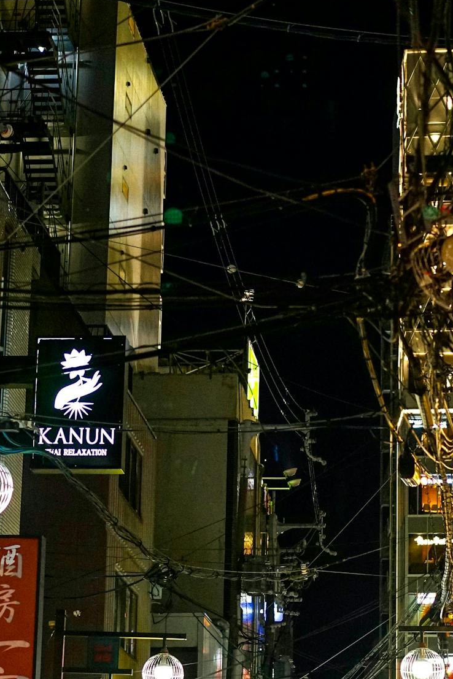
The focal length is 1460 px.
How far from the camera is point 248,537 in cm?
6712

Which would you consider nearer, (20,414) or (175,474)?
(20,414)

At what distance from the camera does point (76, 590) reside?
38.2m

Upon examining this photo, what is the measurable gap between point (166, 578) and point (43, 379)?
1575 centimetres

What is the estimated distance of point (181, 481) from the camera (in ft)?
194

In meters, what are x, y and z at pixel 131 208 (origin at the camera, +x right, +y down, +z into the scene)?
(-3.00, -4.11, 46.63)

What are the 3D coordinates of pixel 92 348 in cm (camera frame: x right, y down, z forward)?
(-187, 13, 2050)

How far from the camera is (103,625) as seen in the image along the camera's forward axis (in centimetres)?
3772

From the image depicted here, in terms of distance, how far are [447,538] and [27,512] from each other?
15.9 metres

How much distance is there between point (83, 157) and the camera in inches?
1624

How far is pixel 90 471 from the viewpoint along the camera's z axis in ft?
67.0

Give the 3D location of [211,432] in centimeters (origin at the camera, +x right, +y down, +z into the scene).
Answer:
(-50, 308, 4849)

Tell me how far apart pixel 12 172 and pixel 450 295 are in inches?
789

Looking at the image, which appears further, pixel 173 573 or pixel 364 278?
pixel 173 573

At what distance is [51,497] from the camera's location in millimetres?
39674

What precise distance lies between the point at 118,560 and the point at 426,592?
9721 millimetres

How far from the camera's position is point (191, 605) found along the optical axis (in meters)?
51.8

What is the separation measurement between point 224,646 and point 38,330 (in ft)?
75.9

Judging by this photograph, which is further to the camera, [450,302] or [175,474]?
[175,474]

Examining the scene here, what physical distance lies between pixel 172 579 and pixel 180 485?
20449 millimetres

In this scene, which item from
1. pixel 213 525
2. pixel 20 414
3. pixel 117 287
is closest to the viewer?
pixel 117 287

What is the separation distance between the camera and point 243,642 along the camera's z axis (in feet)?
169

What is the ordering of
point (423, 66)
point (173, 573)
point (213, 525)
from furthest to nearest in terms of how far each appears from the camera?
point (213, 525)
point (173, 573)
point (423, 66)
